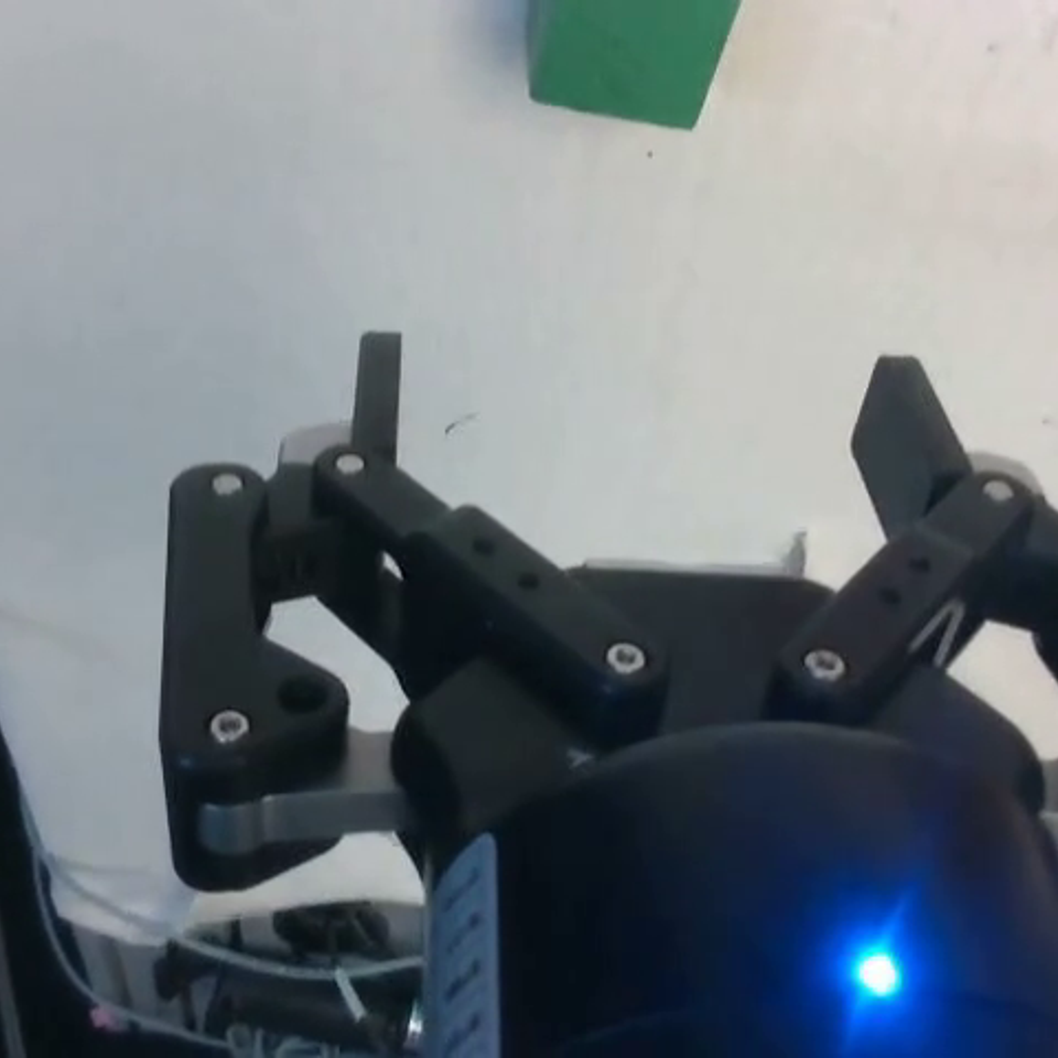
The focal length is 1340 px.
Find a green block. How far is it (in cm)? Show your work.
Pixel: (631, 58)
Opposite edges: (527, 65), (717, 65)
Span in pixels = 717 − 527 = 190 px
Real span ≈ 5.3 cm
Distance from the camera = focal length × real span / span in pixels = 1340 × 5.3 / 190 = 37.4 cm
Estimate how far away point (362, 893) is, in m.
0.806
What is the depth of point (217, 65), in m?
0.432
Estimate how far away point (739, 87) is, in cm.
43.0
